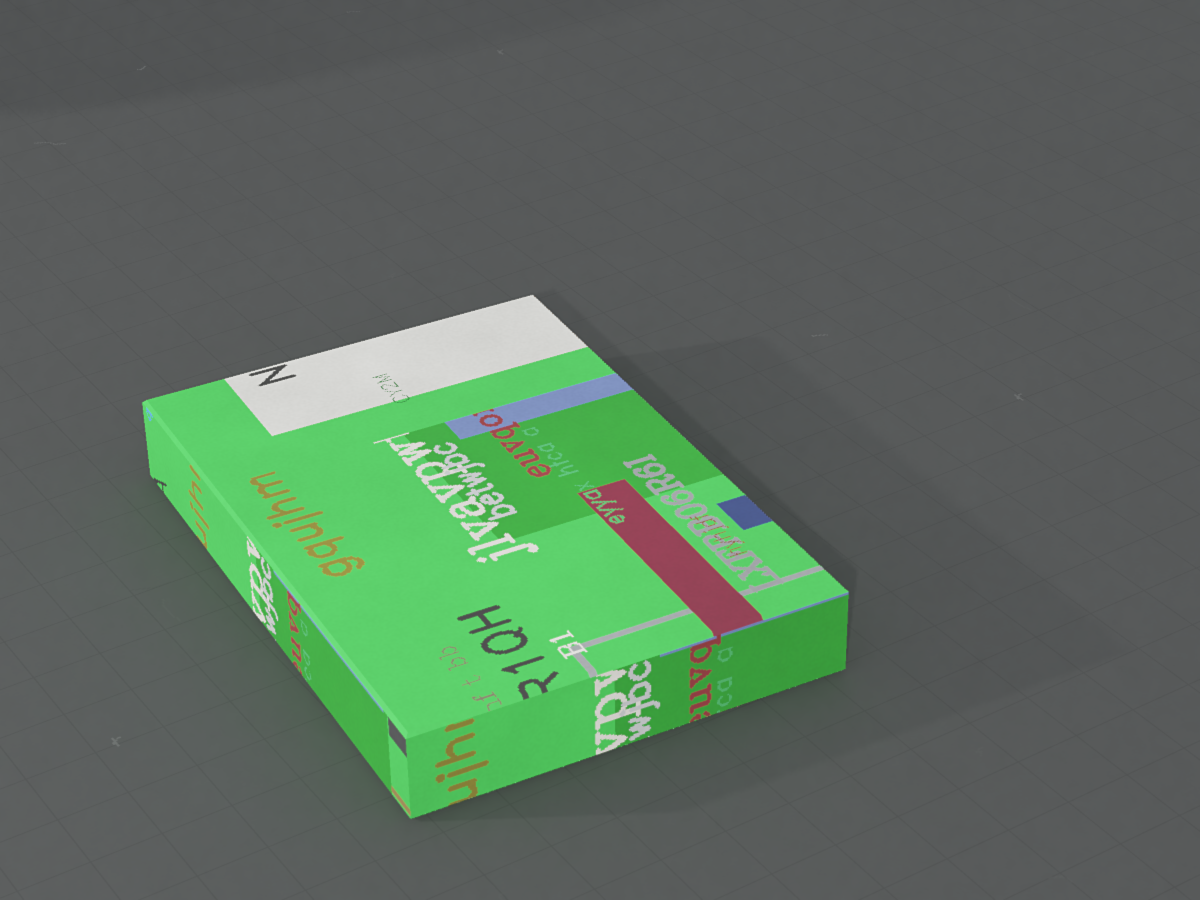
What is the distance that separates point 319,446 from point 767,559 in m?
0.104

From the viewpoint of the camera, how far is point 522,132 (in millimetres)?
808

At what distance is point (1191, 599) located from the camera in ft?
2.031

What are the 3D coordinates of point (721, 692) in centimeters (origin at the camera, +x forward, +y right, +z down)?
(58.5, 2.4, 4.8)

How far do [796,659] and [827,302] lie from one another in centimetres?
15.8

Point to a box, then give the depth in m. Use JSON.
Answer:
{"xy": [489, 550], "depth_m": 0.601}

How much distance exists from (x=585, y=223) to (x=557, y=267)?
0.96 inches

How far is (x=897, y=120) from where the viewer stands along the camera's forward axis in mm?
811

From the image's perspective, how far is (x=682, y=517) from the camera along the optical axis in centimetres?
61.0

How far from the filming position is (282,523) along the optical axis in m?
0.610

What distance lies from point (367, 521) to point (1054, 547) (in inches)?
5.84

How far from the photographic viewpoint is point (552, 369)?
0.661 meters

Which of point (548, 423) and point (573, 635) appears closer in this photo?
point (573, 635)

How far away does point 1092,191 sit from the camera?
0.775m

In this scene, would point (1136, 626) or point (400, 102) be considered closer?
point (1136, 626)

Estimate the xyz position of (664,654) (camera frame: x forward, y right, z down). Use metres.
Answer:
(0.572, 0.013, 0.040)

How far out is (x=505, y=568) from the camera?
59.5cm

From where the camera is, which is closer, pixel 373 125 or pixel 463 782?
pixel 463 782
